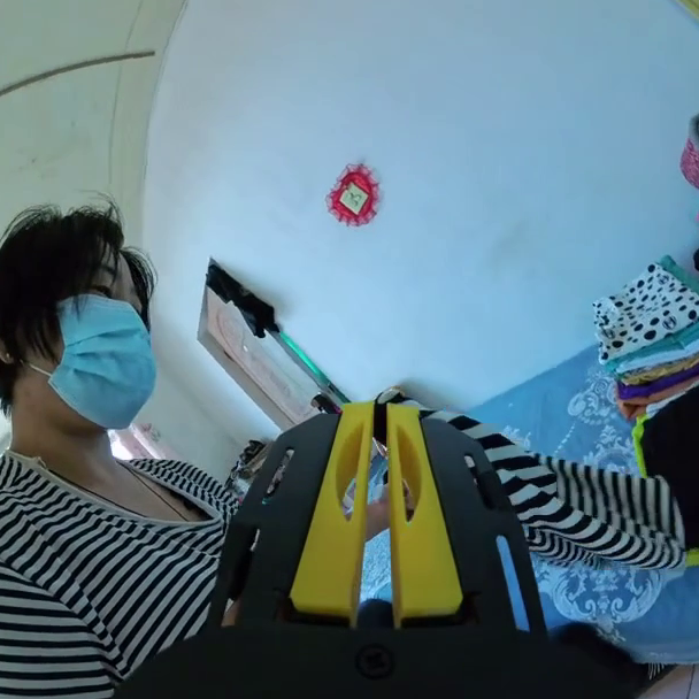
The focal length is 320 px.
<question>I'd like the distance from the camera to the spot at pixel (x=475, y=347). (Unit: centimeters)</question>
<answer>That's 171.3 cm.</answer>
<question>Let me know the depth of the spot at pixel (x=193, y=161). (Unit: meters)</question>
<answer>Looks like 2.226 m.</answer>
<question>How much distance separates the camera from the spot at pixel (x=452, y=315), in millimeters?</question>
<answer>1709 mm or so.</answer>
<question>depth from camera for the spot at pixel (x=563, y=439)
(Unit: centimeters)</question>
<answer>Maybe 97.0 cm.</answer>
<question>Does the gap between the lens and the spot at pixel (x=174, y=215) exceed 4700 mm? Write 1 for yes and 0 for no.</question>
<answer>0</answer>
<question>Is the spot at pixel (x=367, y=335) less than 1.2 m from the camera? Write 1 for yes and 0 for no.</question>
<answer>0</answer>
